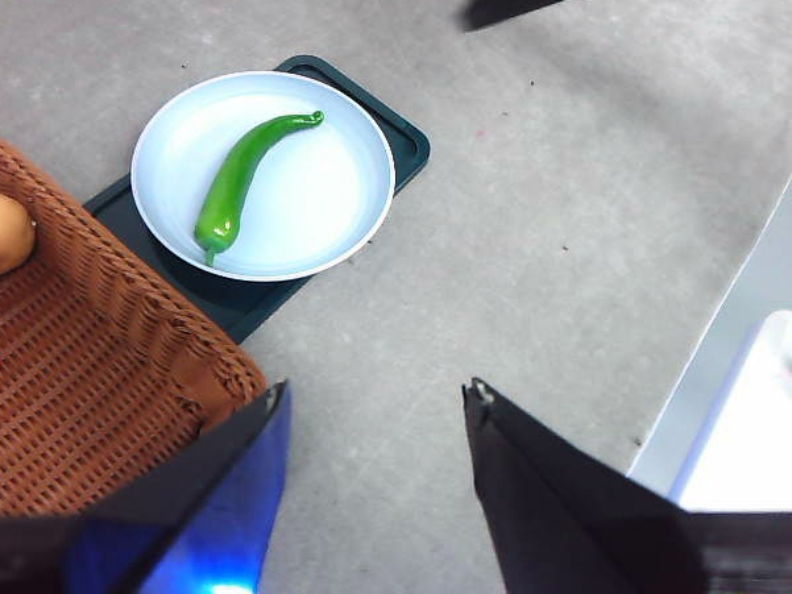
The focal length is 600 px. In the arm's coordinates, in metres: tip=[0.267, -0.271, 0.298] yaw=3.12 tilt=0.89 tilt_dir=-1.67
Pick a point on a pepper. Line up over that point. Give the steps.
Pepper: at (247, 179)
Spot straight below the gripper: (338, 551)
Offset right in the image ~ -0.081 m
Offset up in the image ~ 0.264 m
Image right, in the arm's axes = (cos(yaw), sin(yaw)) = (cos(3.12), sin(3.12)) = (-1.000, 0.022)
Image up, in the arm's axes = (-sin(yaw), cos(yaw)) = (-0.022, -1.000)
Move = offset right * image right + offset up * image up = -0.081 * (-1.000, 0.022) + 0.264 * (-0.022, -1.000) = (0.075, -0.266) m
New position = tip + move = (0.267, -0.271) + (0.075, -0.266) = (0.342, -0.537) m
Length of the move = sqrt(0.075**2 + (-0.266)**2) = 0.276 m
Lined up before moving (within 0.02 m)? 0.276 >= 0.02, so no
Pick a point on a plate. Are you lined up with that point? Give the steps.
Plate: at (331, 212)
Spot straight below the gripper: (338, 551)
Offset right in the image ~ -0.013 m
Offset up in the image ~ 0.249 m
Image right, in the arm's axes = (cos(yaw), sin(yaw)) = (cos(3.12), sin(3.12)) = (-1.000, 0.022)
Image up, in the arm's axes = (-sin(yaw), cos(yaw)) = (-0.022, -1.000)
Move = offset right * image right + offset up * image up = -0.013 * (-1.000, 0.022) + 0.249 * (-0.022, -1.000) = (0.008, -0.249) m
New position = tip + move = (0.267, -0.271) + (0.008, -0.249) = (0.275, -0.520) m
Length of the move = sqrt(0.008**2 + (-0.249)**2) = 0.249 m
Lined up (within 0.02 m)? 0.249 >= 0.02, so no
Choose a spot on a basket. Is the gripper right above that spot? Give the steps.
Basket: at (67, 411)
Spot straight below the gripper: (338, 551)
Offset right in the image ~ -0.175 m
Offset up in the image ~ 0.079 m
Image right, in the arm's axes = (cos(yaw), sin(yaw)) = (cos(3.12), sin(3.12)) = (-1.000, 0.022)
Image up, in the arm's axes = (-sin(yaw), cos(yaw)) = (-0.022, -1.000)
Move = offset right * image right + offset up * image up = -0.175 * (-1.000, 0.022) + 0.079 * (-0.022, -1.000) = (0.173, -0.083) m
New position = tip + move = (0.267, -0.271) + (0.173, -0.083) = (0.440, -0.354) m
Length of the move = sqrt(0.173**2 + (-0.083)**2) = 0.192 m
Lined up (within 0.02 m)? 0.192 >= 0.02, so no
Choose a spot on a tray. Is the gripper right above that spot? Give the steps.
Tray: at (397, 138)
Spot straight below the gripper: (338, 551)
Offset right in the image ~ 0.042 m
Offset up in the image ~ 0.332 m
Image right, in the arm's axes = (cos(yaw), sin(yaw)) = (cos(3.12), sin(3.12)) = (-1.000, 0.022)
Image up, in the arm's axes = (-sin(yaw), cos(yaw)) = (-0.022, -1.000)
Move = offset right * image right + offset up * image up = 0.042 * (-1.000, 0.022) + 0.332 * (-0.022, -1.000) = (-0.049, -0.331) m
New position = tip + move = (0.267, -0.271) + (-0.049, -0.331) = (0.218, -0.602) m
Length of the move = sqrt((-0.049)**2 + (-0.331)**2) = 0.335 m
Lined up (within 0.02 m)? 0.335 >= 0.02, so no
